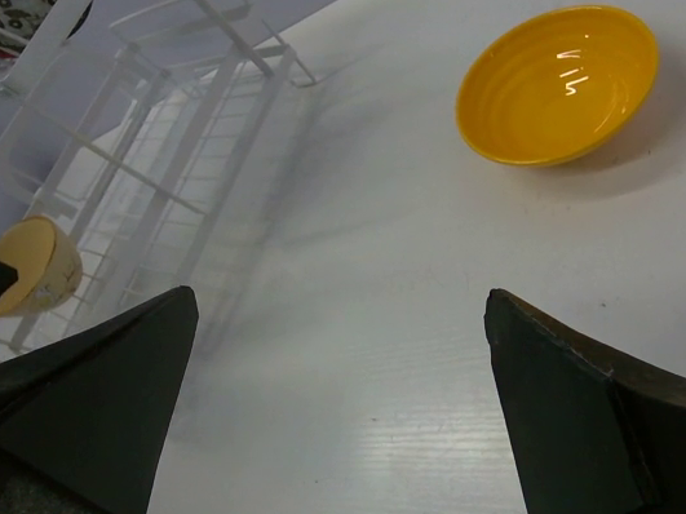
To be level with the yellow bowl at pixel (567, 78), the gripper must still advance 23.9 centimetres.
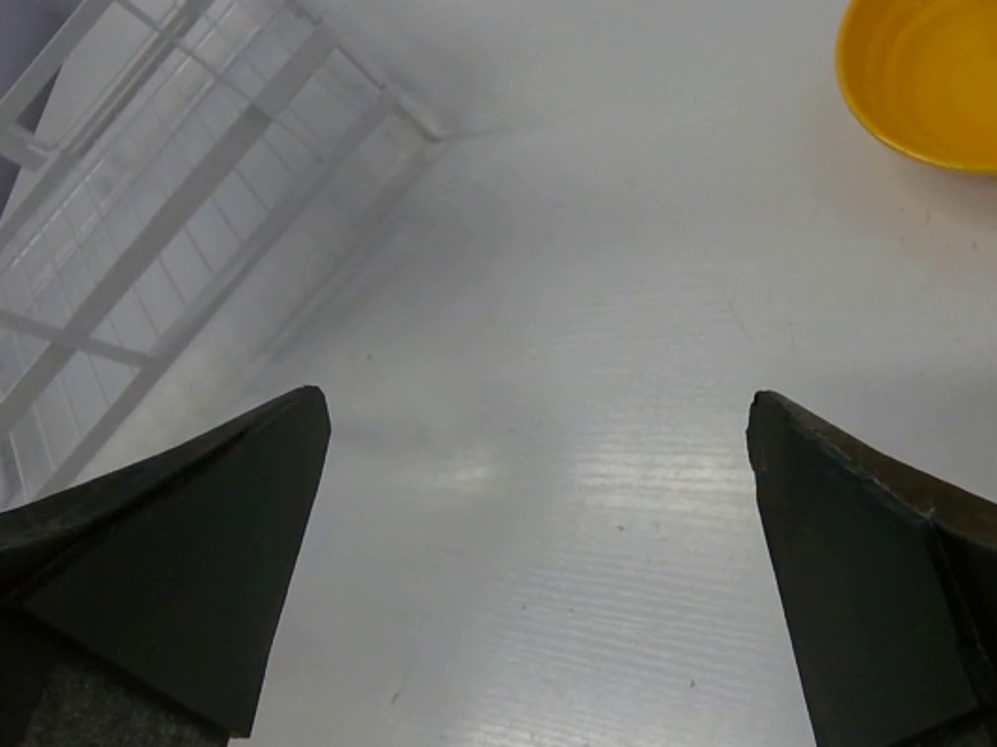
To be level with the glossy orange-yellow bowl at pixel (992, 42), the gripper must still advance 21.2 centimetres.
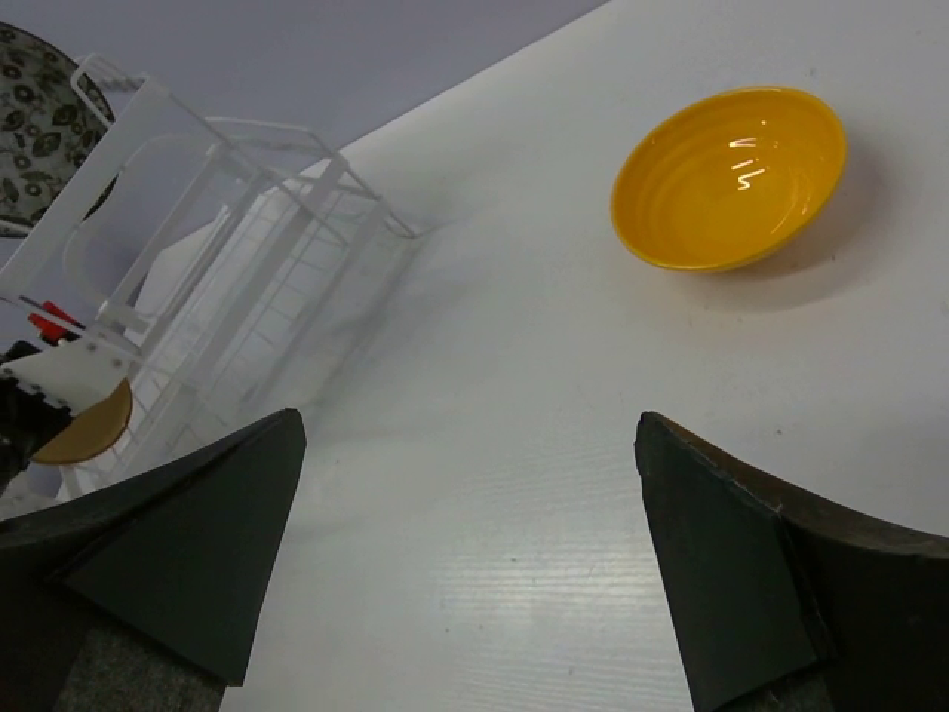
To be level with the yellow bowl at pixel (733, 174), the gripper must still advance 23.8 centimetres.
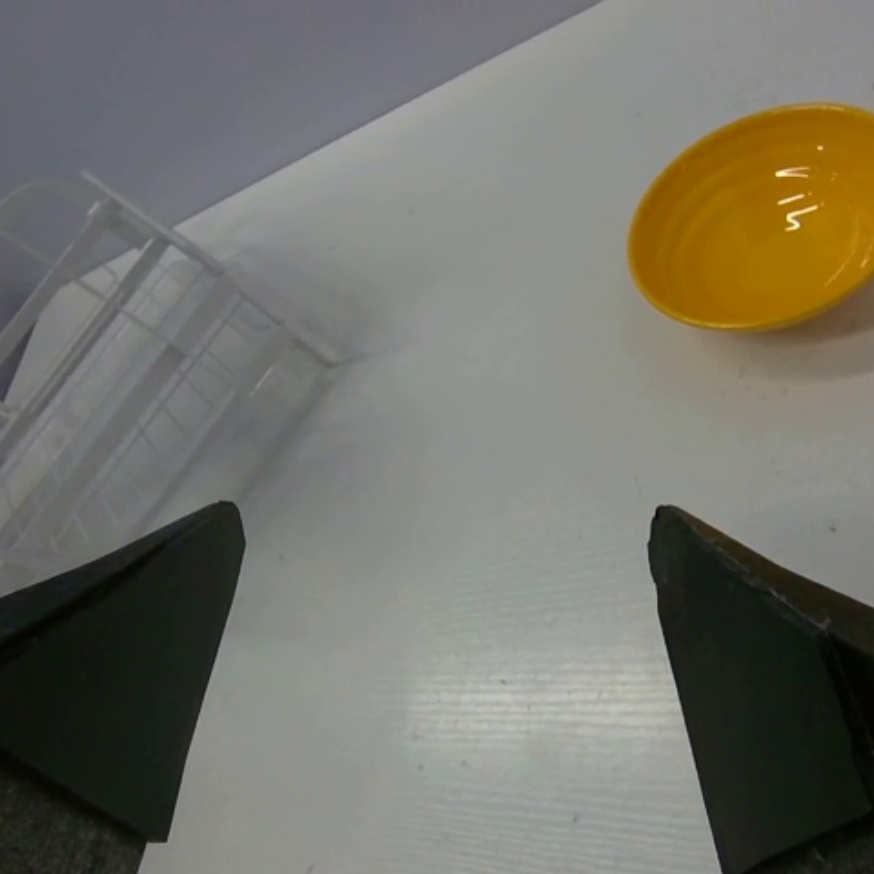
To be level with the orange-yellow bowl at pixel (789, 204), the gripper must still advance 23.9 centimetres.
